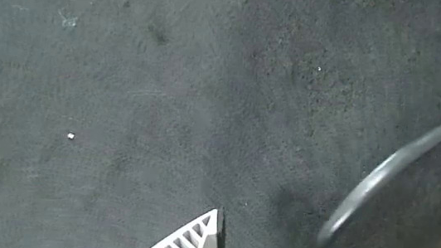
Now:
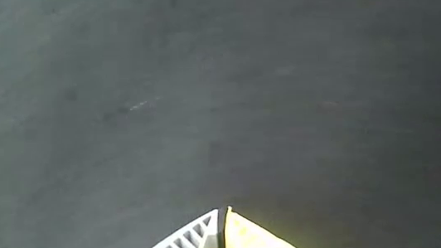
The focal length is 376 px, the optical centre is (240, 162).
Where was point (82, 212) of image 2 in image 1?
[270, 161]
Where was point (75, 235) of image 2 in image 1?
[263, 182]
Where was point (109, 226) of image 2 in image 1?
[296, 176]
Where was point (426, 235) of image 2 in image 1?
out of view
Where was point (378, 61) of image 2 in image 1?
out of view
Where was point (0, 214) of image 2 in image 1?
[195, 157]
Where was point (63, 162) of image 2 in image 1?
[254, 112]
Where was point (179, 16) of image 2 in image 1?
out of view
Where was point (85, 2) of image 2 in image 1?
out of view
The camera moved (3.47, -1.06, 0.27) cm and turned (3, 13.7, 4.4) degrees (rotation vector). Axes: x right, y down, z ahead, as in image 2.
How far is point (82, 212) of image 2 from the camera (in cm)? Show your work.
In image 1: (270, 161)
Lens distortion: small
With the camera's turn undone = (270, 161) rotated by (-3, -13.7, -4.4) degrees = (180, 182)
Disparity in x = 180 - 82 = 98 px
Pixels from centre = 180 - 240 = -60 px
Depth = (focal length * move right - pixels from centre * move ahead) / disparity = (376 * 3.47 - (-60) * 0.27) / 98 = (1304.72 - (-16.2)) / 98 = 1320.92 / 98 = 13.5 cm
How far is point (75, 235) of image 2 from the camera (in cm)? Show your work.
In image 1: (263, 182)
Lens distortion: small
With the camera's turn undone = (263, 182) rotated by (-3, -13.7, -4.4) degrees = (175, 204)
Disparity in x = 175 - 75 = 100 px
Pixels from centre = 175 - 240 = -65 px
Depth = (focal length * move right - pixels from centre * move ahead) / disparity = (376 * 3.47 - (-65) * 0.27) / 100 = (1304.72 - (-17.55)) / 100 = 1322.27 / 100 = 13.2 cm
